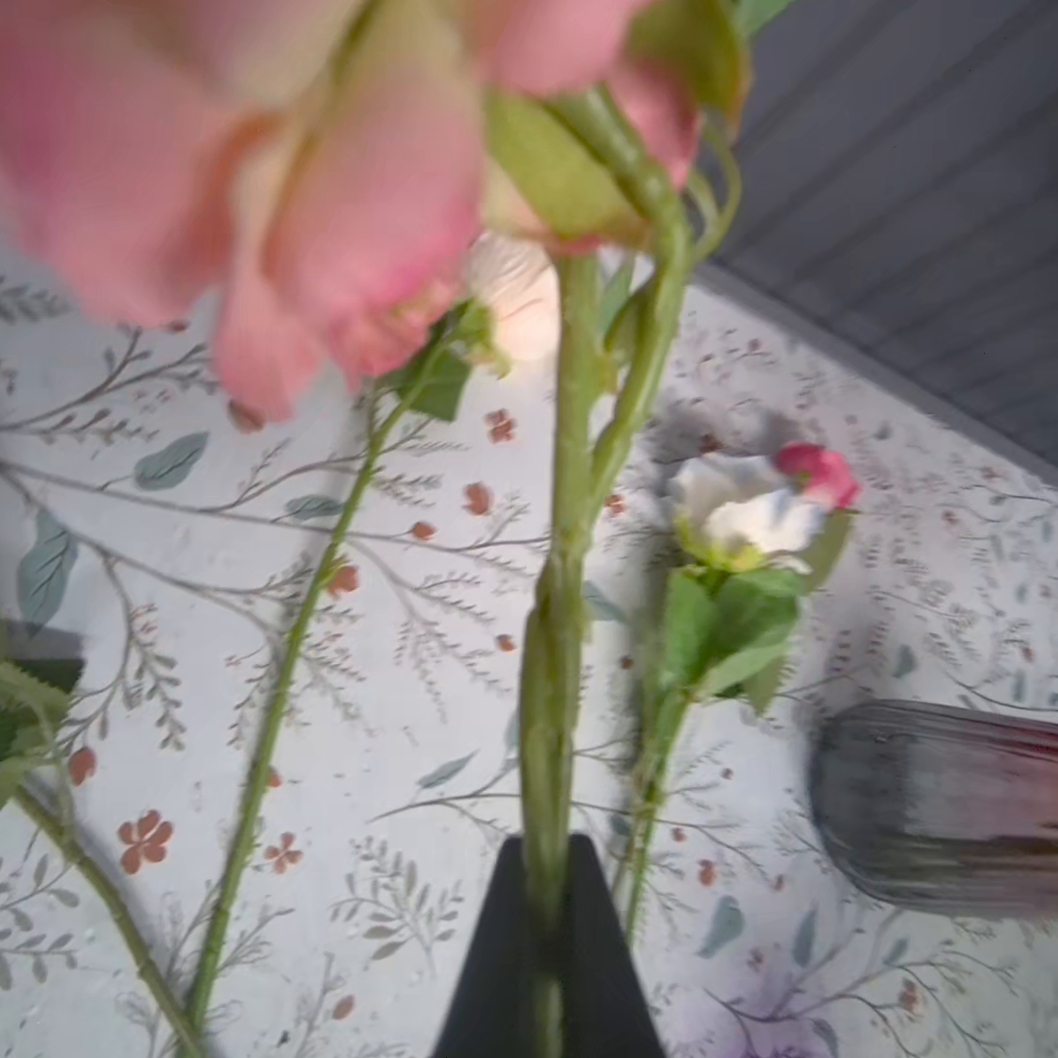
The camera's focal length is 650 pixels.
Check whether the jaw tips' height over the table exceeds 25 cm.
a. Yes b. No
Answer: b.
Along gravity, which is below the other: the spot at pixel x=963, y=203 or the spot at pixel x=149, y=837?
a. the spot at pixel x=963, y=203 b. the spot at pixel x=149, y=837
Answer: b.
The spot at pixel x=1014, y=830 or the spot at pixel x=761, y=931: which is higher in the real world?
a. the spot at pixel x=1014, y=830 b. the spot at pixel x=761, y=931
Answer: a.
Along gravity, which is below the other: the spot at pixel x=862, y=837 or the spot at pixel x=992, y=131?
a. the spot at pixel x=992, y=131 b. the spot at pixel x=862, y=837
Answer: b.
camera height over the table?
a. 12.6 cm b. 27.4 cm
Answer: b.
